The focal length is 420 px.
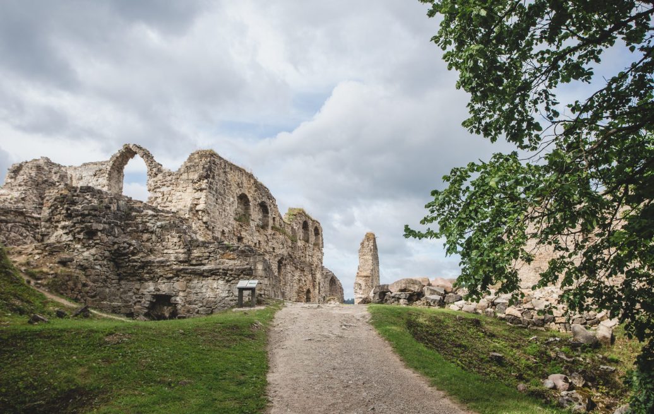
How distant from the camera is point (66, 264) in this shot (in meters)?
14.5

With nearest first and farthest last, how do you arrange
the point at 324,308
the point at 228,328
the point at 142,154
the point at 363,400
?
the point at 363,400 → the point at 228,328 → the point at 324,308 → the point at 142,154

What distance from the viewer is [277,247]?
1201 inches

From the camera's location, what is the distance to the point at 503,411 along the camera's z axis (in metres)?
8.75

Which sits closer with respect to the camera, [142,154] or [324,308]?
[324,308]

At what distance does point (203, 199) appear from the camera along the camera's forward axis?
2380cm

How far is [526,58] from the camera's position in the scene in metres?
7.86

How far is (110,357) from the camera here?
8797mm

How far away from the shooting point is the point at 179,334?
10.9 m

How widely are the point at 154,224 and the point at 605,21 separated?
52.8 feet

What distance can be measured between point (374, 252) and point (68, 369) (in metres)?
31.2

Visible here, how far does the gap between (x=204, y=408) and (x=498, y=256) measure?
5769 mm

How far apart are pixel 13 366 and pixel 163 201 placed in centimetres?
1762

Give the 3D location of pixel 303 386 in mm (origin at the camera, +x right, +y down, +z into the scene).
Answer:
(-526, 3990, 9328)

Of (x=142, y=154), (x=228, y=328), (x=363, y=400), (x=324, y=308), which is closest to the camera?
(x=363, y=400)

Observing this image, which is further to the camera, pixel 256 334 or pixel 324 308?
pixel 324 308

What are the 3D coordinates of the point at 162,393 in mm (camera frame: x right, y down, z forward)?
(-3091, 3506, 7891)

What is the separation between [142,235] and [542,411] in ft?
49.3

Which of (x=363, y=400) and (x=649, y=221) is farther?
(x=363, y=400)

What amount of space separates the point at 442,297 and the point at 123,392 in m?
14.7

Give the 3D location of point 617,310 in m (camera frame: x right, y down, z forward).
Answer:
(4.91, 1.74, 7.09)

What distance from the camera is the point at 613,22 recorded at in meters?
7.34

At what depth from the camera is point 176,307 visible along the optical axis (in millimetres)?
16000
